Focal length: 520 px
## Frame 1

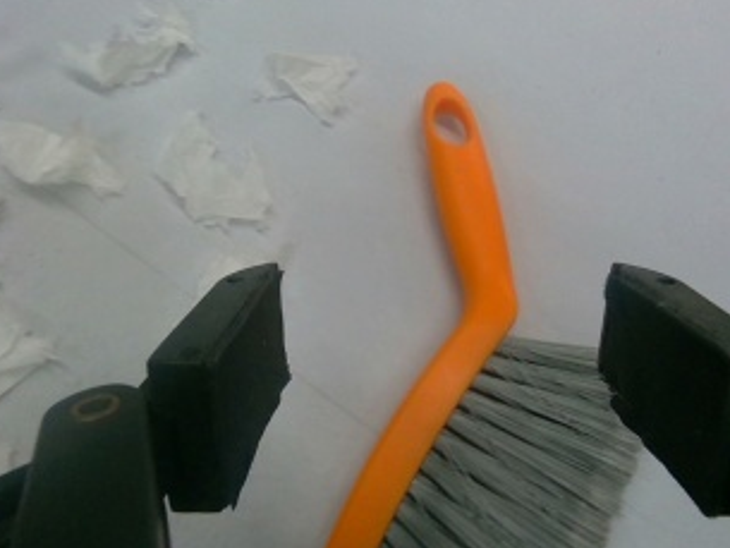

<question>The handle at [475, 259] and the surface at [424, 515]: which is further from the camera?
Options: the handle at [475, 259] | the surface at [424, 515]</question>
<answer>the handle at [475, 259]</answer>
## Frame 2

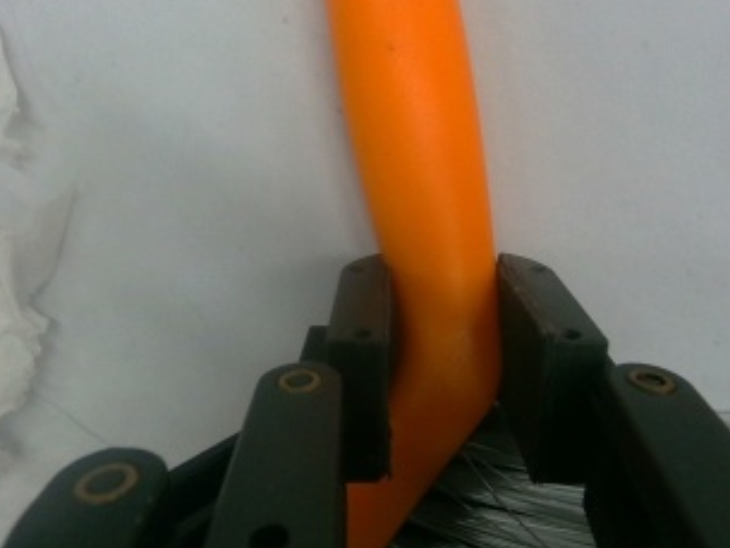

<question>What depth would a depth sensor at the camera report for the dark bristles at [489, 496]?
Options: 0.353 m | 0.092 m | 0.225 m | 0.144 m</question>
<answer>0.092 m</answer>
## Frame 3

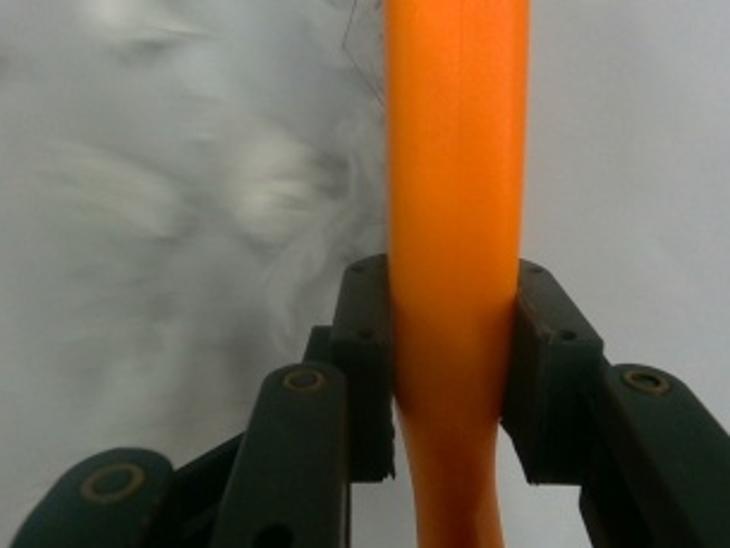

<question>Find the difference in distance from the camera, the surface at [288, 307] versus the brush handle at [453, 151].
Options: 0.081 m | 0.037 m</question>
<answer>0.081 m</answer>
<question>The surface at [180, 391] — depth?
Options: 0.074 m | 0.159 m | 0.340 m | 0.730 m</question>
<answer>0.159 m</answer>
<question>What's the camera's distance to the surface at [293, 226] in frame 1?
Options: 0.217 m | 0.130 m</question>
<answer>0.217 m</answer>
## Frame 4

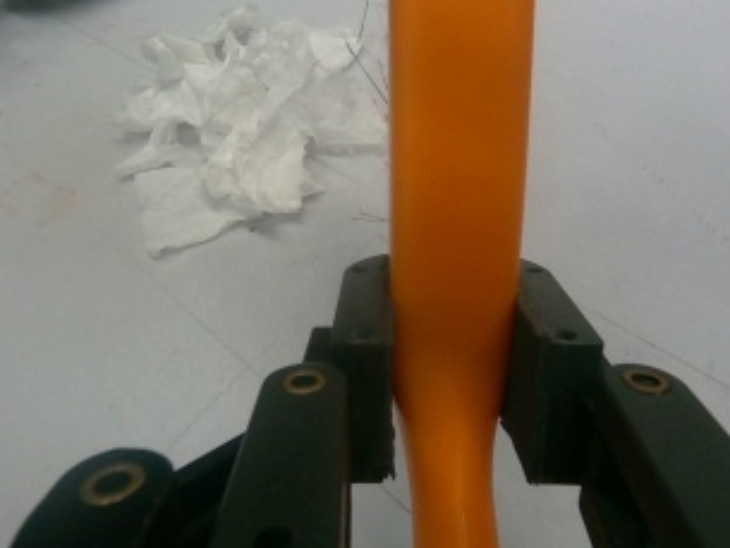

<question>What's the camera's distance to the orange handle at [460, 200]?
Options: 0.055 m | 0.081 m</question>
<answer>0.081 m</answer>
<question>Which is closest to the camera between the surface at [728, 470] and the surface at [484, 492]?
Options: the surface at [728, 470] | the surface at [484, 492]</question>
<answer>the surface at [728, 470]</answer>
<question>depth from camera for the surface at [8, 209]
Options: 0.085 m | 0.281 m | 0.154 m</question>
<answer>0.281 m</answer>
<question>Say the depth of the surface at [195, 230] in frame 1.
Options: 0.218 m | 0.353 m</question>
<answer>0.218 m</answer>
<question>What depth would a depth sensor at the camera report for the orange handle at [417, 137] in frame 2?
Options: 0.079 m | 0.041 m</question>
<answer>0.079 m</answer>
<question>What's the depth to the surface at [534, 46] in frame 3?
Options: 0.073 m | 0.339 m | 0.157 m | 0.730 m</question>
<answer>0.157 m</answer>
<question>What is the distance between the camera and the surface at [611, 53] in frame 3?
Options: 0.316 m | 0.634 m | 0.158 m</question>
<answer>0.158 m</answer>
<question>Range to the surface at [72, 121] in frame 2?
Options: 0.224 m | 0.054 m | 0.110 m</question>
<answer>0.110 m</answer>
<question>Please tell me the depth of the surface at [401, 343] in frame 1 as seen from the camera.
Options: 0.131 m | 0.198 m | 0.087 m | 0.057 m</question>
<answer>0.198 m</answer>
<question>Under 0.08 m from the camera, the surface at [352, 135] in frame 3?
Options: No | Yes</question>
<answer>No</answer>
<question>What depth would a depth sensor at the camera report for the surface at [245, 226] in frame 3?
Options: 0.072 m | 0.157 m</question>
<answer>0.157 m</answer>
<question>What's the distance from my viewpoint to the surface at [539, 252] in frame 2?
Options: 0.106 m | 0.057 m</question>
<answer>0.106 m</answer>
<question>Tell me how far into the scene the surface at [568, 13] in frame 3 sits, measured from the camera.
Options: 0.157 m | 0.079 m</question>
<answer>0.157 m</answer>
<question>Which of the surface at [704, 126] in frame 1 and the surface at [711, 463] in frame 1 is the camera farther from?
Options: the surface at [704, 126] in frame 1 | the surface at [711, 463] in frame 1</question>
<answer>the surface at [704, 126] in frame 1</answer>
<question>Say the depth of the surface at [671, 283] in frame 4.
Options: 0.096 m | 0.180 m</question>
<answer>0.180 m</answer>
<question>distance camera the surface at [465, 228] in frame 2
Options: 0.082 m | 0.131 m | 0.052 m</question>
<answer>0.082 m</answer>
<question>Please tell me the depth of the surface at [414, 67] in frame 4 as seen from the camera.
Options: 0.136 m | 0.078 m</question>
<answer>0.078 m</answer>
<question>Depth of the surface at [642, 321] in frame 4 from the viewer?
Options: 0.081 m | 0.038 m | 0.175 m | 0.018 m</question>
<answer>0.175 m</answer>
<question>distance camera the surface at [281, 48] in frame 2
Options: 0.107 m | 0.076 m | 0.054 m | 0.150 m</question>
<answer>0.107 m</answer>
